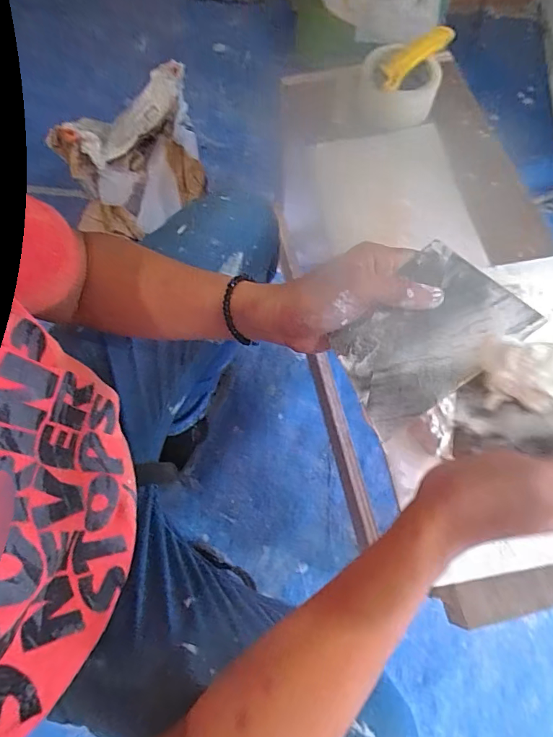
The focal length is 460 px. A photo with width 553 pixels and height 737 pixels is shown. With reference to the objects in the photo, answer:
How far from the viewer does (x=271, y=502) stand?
0.85 meters

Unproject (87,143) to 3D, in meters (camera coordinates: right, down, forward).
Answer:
(-0.311, -0.371, 0.755)

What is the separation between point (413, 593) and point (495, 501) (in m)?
0.08

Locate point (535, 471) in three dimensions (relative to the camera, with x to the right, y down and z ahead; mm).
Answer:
(145, 57, 256)

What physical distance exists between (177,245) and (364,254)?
27.4cm

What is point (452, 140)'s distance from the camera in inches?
23.93

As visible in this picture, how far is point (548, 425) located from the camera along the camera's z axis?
0.958ft

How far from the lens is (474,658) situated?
748 mm

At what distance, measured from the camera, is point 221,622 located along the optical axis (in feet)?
1.36

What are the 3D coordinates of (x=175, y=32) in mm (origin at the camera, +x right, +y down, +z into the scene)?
(-275, -912, 1243)

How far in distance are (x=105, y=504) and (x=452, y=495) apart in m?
0.30

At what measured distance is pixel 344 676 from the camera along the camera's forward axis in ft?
0.93

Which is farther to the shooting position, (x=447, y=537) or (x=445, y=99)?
(x=445, y=99)

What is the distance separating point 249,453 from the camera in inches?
34.78

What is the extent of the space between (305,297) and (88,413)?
0.21 metres

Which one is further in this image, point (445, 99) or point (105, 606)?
point (445, 99)

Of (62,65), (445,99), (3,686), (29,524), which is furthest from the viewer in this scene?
(62,65)

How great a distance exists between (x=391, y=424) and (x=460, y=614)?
0.19m

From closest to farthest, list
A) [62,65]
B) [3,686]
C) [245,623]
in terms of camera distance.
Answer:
[3,686], [245,623], [62,65]

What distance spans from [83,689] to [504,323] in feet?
1.51

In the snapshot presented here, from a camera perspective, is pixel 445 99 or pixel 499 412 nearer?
pixel 499 412

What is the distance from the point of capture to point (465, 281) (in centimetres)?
34.7

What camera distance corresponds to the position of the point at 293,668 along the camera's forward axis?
0.30 m
